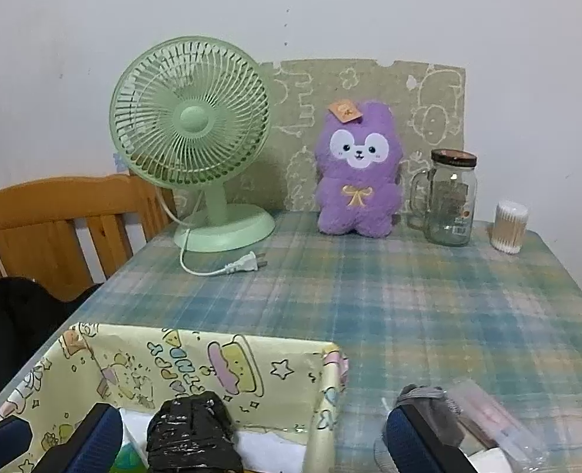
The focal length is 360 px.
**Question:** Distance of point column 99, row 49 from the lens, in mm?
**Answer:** It's roughly 603mm from the lens.

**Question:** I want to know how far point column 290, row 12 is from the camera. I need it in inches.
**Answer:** It's 21.3in away.

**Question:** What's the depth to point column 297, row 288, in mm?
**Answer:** It's roughly 442mm from the lens.

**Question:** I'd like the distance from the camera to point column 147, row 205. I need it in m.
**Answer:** It's about 0.705m away.

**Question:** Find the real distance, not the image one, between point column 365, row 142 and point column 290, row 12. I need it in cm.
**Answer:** That's roughly 26.4cm.

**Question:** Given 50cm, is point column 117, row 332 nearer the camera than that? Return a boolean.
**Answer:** True

